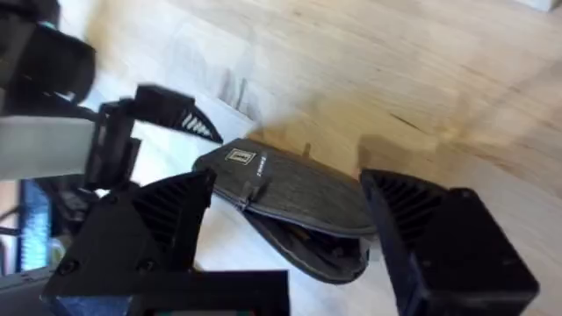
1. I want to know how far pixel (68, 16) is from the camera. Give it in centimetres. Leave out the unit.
71.0
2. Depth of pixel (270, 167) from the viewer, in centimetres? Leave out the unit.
36.8
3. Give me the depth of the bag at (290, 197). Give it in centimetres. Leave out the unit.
32.2
